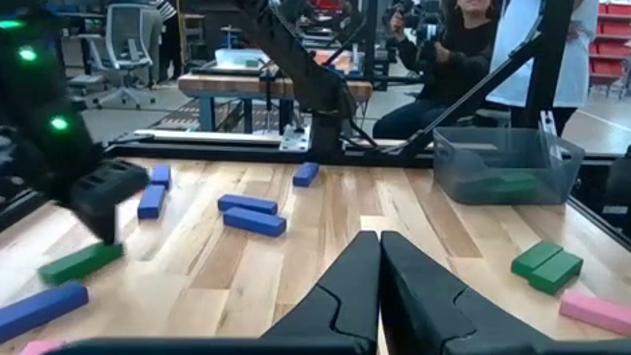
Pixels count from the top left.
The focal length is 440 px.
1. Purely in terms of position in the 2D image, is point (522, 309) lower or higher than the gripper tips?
lower
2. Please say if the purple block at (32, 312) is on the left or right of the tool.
left
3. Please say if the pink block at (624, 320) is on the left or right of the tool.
right
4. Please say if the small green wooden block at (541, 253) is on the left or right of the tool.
right
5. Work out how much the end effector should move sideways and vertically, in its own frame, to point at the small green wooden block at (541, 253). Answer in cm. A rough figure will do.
right: 21, down: 19
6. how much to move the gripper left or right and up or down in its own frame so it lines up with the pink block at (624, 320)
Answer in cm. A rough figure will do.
right: 23, down: 19
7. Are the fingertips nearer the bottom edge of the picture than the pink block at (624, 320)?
no
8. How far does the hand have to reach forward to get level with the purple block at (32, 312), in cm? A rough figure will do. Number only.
19
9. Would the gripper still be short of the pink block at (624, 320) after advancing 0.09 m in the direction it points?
yes
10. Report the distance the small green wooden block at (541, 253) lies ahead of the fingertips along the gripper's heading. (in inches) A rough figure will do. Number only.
13
